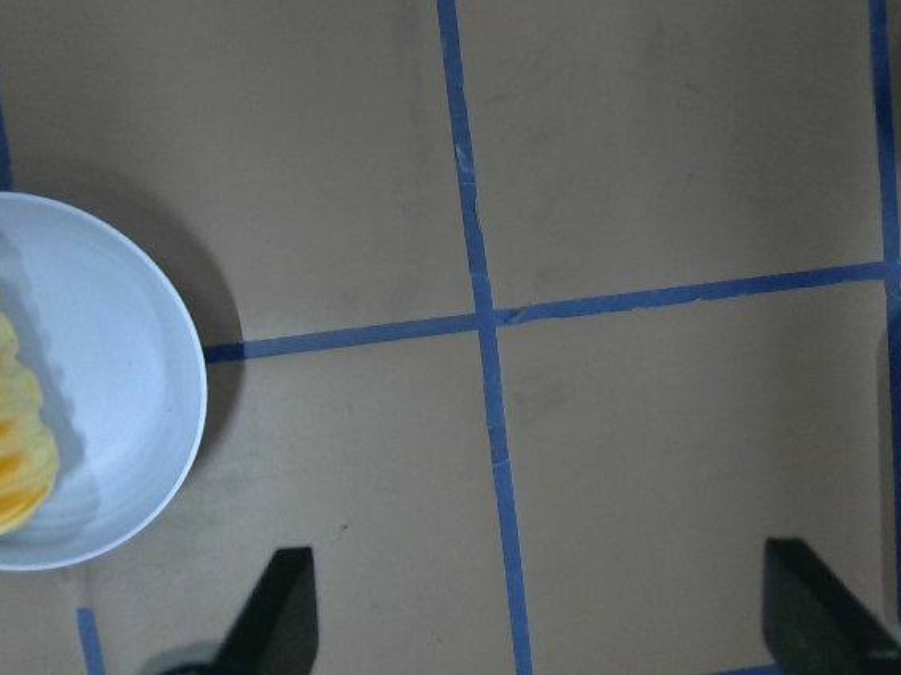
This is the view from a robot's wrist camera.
the bread distance (gripper tips)	33.0 centimetres.
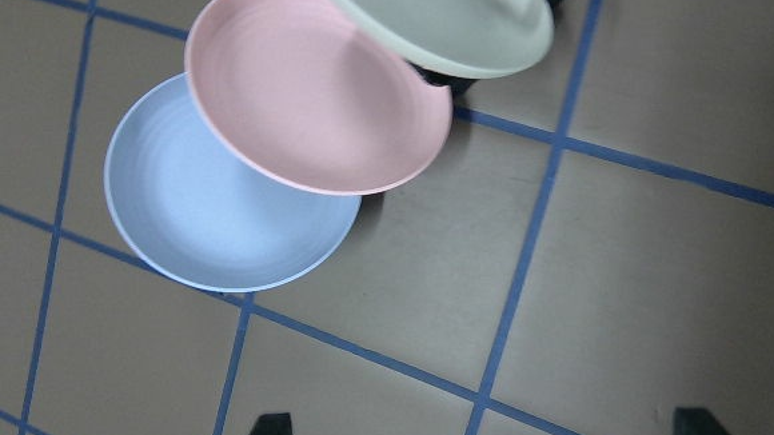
the blue plate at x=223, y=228 distance (gripper tips)	42.5 centimetres.
